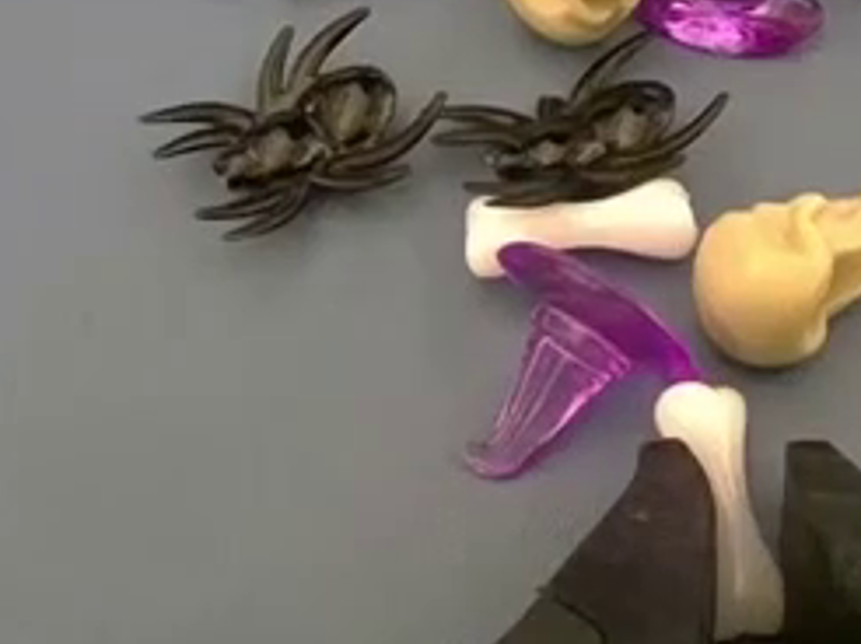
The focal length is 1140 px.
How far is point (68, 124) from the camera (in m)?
0.138
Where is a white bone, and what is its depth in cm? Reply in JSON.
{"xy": [722, 502], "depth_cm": 9.2}
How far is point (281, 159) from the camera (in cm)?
13.2
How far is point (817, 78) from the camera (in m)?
0.138
